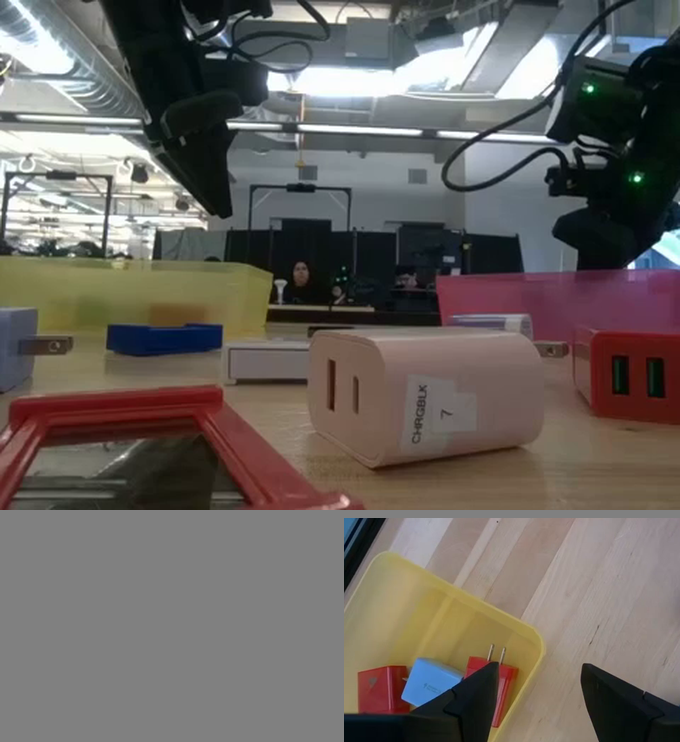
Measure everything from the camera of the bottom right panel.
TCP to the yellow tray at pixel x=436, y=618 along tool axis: 149 mm
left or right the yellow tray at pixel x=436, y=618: Left
